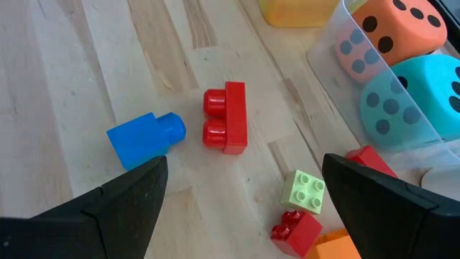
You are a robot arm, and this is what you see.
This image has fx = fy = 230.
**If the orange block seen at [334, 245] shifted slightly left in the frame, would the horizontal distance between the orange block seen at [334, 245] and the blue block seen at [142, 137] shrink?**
yes

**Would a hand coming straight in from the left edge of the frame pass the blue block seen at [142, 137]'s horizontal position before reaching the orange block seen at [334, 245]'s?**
yes

